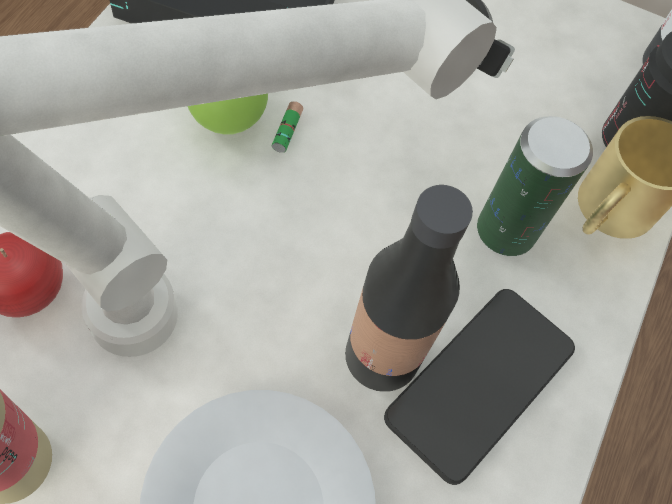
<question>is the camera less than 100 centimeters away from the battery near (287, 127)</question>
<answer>yep</answer>
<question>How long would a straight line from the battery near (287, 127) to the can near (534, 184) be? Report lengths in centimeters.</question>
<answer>Somewhere around 23.5 centimeters.</answer>
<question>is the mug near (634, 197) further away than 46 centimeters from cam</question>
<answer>yep</answer>
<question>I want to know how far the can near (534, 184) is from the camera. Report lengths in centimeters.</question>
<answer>Looks like 56.0 centimeters.</answer>
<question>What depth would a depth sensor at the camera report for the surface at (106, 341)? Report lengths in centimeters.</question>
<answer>Maybe 56.1 centimeters.</answer>
